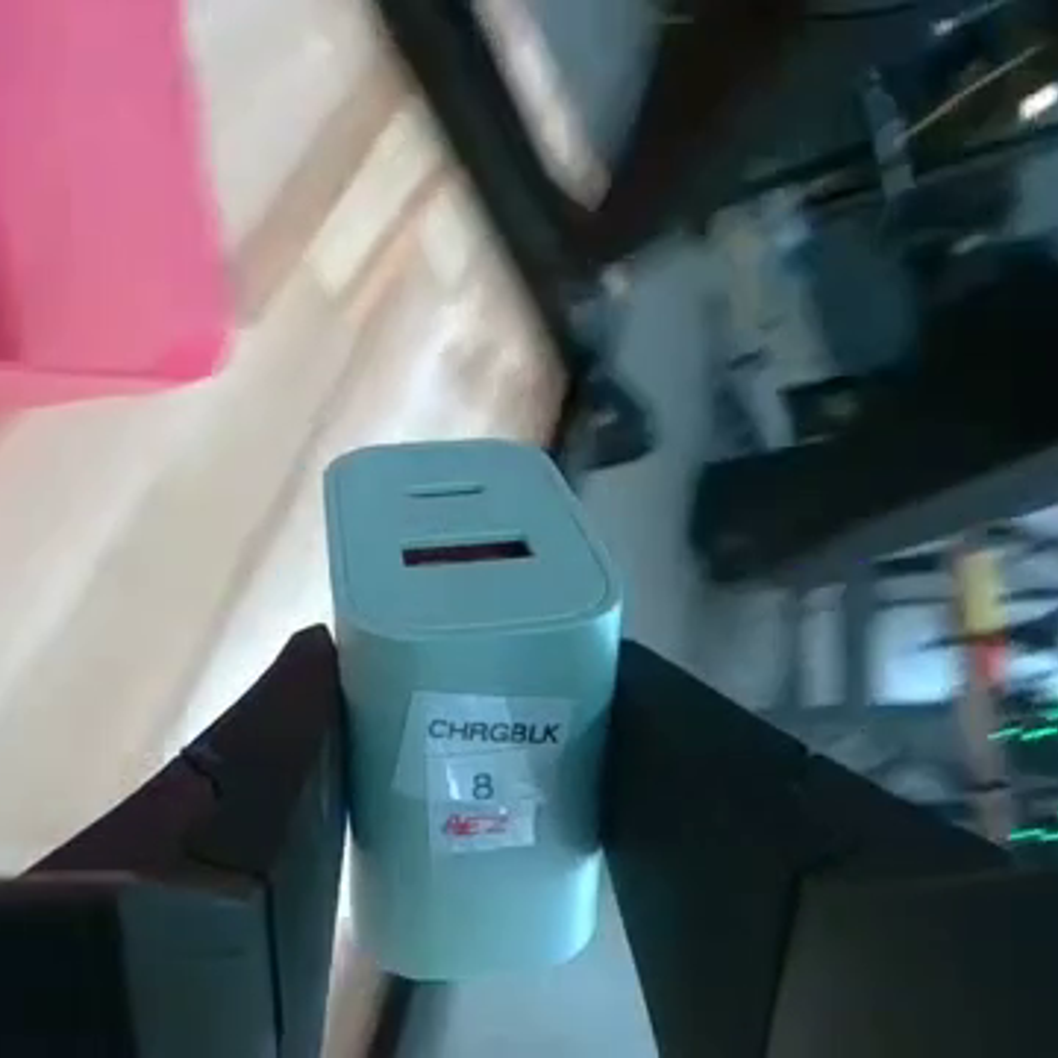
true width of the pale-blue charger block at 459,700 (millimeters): 24
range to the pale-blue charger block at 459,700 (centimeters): 8
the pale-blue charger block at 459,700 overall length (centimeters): 6
